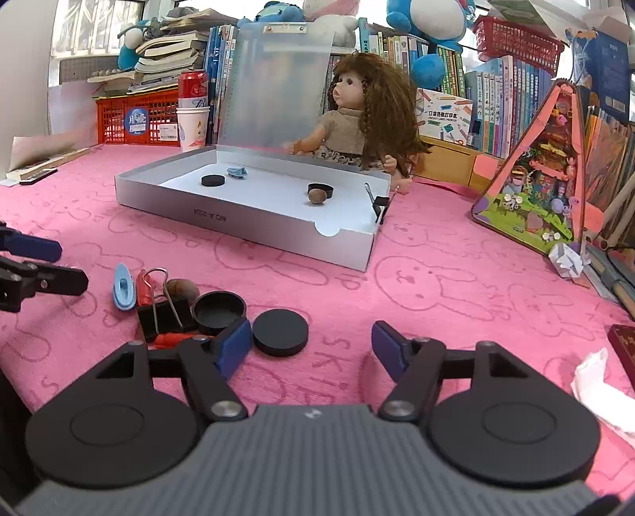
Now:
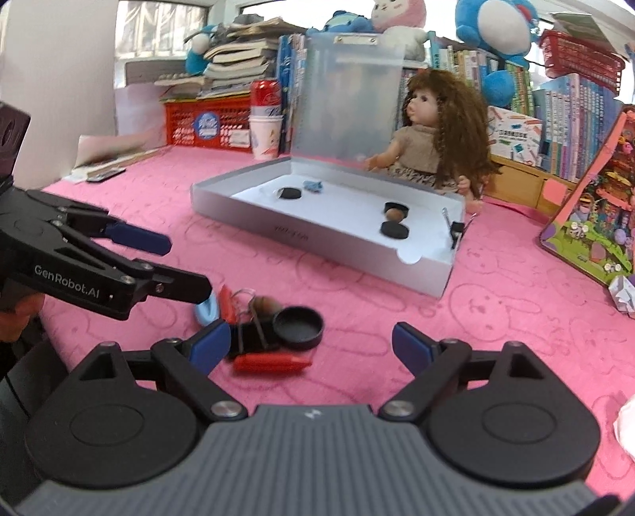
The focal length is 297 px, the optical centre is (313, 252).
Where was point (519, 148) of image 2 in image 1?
[449, 128]
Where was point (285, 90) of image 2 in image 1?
[213, 81]
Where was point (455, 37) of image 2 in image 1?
[385, 23]
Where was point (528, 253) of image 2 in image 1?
[459, 226]
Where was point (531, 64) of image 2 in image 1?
[464, 48]
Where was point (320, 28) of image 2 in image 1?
[252, 18]
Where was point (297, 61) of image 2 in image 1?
[225, 52]
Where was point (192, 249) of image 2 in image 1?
[114, 239]
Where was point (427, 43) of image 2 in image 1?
[357, 30]
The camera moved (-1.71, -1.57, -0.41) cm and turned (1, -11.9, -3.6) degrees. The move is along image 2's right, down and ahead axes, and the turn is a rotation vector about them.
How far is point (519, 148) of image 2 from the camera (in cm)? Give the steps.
In image 1: (449, 128)
Lens distortion: too large to triangulate
Depth: about 44.5 cm
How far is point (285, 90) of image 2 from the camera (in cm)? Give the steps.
In image 1: (213, 81)
Lens distortion: too large to triangulate
Depth: about 60.9 cm
